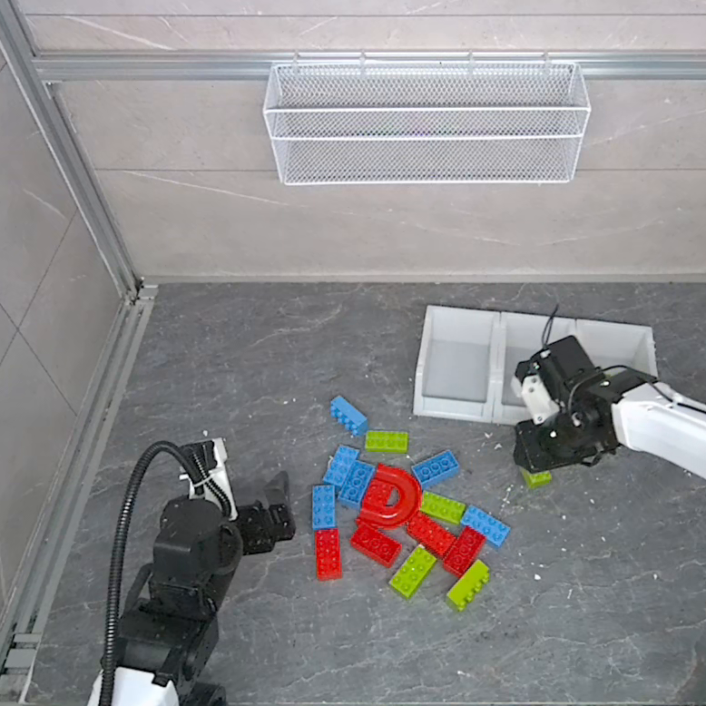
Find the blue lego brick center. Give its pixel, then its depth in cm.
(438, 468), 96.5 cm
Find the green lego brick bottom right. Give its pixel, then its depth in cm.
(469, 584), 84.8 cm
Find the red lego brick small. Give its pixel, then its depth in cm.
(374, 543), 89.5 cm
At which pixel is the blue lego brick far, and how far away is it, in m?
(340, 408), 1.023 m
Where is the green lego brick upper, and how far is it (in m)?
(393, 443), 1.004 m
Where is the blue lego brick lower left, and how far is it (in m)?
(322, 497), 0.935 m
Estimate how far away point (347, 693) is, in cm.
79.7
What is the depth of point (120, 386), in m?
1.101
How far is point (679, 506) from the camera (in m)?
0.950
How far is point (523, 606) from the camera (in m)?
0.860
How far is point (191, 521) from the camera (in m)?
0.622
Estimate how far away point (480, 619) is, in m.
0.848
